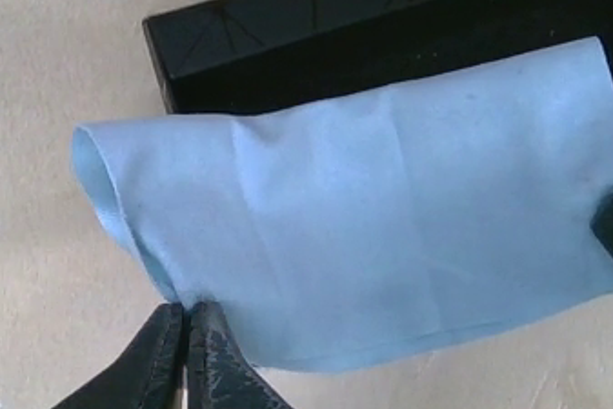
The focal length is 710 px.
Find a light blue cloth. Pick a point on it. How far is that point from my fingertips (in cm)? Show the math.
Where the fingertips would meet: pixel (188, 318), depth ≈ 14.8 cm
Light blue cloth: pixel (370, 228), depth ≈ 15.9 cm
Ahead = object depth - fingertip depth = 15.9 - 14.8 = 1.1 cm
Right of the fingertips ≈ 4.0 cm
Down from the fingertips ≈ -1.8 cm
Distance = √(ahead² + right² + down²) = √(1.1² + 4.0² + (-1.8)²) = 4.5 cm
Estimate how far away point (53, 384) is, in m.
0.228
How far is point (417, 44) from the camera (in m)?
0.231
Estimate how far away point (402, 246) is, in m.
0.161
